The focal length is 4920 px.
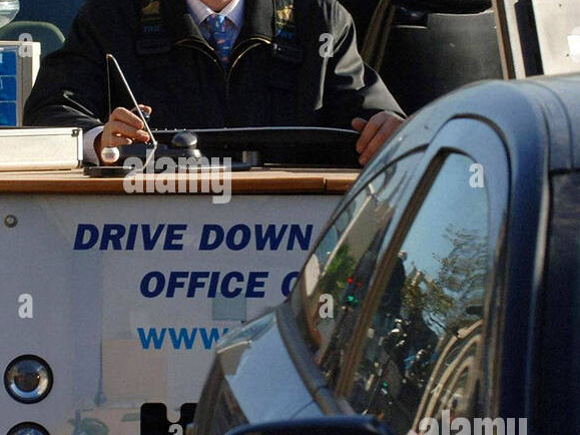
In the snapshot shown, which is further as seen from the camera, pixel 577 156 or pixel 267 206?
pixel 267 206

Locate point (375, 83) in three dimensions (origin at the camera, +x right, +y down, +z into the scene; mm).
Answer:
(233, -367, 13499)

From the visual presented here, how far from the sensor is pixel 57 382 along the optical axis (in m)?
10.7

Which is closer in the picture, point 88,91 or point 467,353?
point 467,353

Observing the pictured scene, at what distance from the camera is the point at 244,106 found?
13297mm

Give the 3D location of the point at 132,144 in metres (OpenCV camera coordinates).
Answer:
(-0.37, -0.17, 11.63)

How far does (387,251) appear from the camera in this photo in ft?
25.2

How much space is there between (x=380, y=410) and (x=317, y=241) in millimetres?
1830

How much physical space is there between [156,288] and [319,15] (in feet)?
9.10

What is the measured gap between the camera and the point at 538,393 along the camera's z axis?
5.98 metres

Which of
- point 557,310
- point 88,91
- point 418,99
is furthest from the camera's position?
point 418,99

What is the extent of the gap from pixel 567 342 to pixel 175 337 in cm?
480

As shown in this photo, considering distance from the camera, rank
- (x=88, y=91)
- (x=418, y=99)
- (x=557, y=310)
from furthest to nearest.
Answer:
(x=418, y=99), (x=88, y=91), (x=557, y=310)

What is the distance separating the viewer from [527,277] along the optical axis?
6146mm

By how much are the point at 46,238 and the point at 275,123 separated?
8.92ft

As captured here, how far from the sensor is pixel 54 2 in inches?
751

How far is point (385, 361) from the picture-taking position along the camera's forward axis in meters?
7.16

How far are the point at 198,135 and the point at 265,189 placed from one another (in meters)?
0.78

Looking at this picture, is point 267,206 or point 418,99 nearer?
point 267,206

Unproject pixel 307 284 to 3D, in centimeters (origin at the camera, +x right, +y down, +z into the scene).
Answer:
(3, 12, 859)

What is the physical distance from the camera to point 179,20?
13378mm

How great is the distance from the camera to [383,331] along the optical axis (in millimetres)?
7307

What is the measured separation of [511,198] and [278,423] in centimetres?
42
